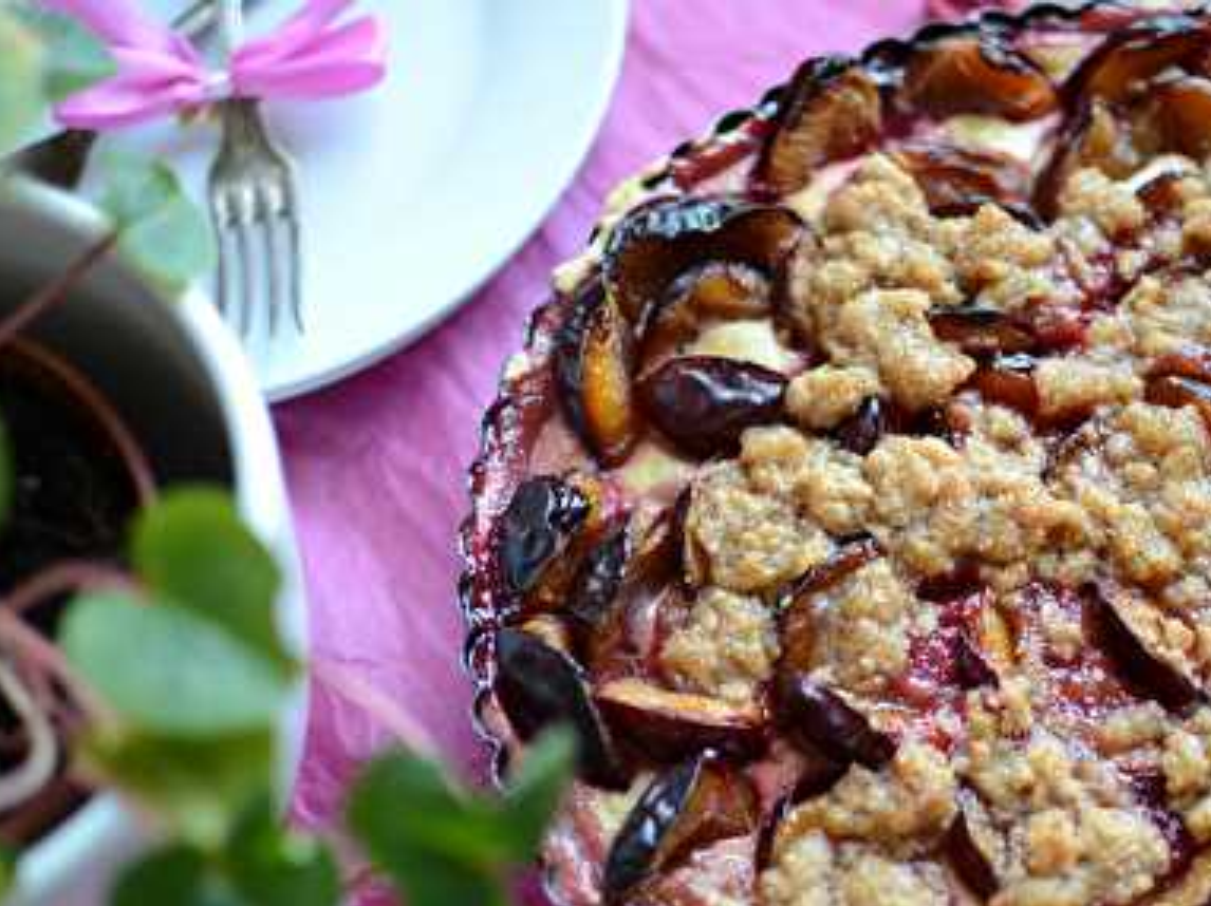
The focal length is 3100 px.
<question>Distance of the green leaf at <169, 666> from the lens?</question>
<answer>Its depth is about 46.5 cm.</answer>
<question>Guess the length of the green leaf at <169, 666>.</question>
<answer>Probably 3.5 cm.</answer>
<question>What's the distance from my viewpoint to the plant stem at <99, 416>?</question>
<answer>Approximately 57.3 cm.</answer>
<question>For the log: distance between the plant stem at <99, 416> and the green leaf at <169, 666>?</question>
<answer>They're about 12.0 cm apart.</answer>
